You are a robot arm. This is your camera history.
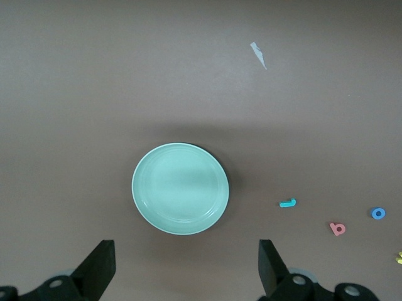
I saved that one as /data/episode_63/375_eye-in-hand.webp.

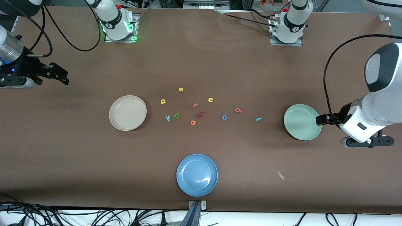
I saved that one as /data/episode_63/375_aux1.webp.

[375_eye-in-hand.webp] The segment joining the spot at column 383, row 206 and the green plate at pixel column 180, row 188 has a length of 41.9 centimetres.
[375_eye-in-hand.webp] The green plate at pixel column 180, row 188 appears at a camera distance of 51.4 centimetres.
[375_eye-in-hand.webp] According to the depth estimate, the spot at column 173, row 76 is 47.2 centimetres from the camera.
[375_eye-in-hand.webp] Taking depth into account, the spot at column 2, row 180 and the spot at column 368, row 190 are 79.5 centimetres apart.
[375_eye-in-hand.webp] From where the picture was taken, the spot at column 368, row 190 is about 49.0 centimetres away.
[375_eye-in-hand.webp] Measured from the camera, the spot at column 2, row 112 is 51.6 centimetres away.
